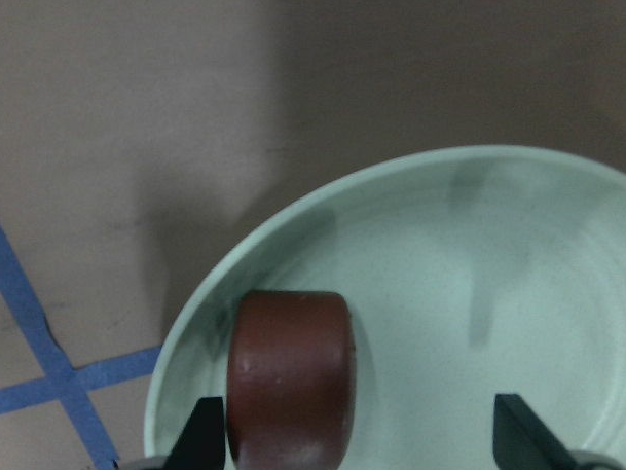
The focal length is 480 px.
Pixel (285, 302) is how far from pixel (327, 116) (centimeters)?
5.7 cm
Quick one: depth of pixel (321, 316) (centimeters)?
13.6 cm
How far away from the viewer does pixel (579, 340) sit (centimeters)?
17.4 cm
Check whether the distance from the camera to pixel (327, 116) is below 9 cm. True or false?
false
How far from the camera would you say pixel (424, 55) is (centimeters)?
13.9 cm
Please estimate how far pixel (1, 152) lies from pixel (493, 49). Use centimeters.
14.7 cm
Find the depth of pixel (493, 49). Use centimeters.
14.0 cm
